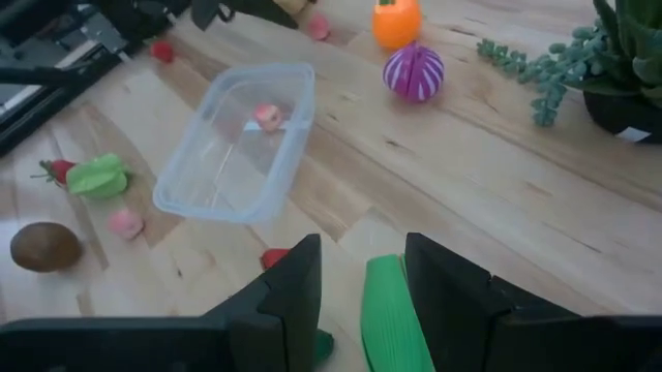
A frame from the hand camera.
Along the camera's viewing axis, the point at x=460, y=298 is 69mm out.
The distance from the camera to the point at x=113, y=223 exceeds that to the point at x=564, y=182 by 97mm.
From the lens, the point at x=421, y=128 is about 311mm away.
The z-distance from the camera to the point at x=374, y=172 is 303mm.
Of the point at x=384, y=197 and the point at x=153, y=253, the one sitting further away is the point at x=153, y=253.
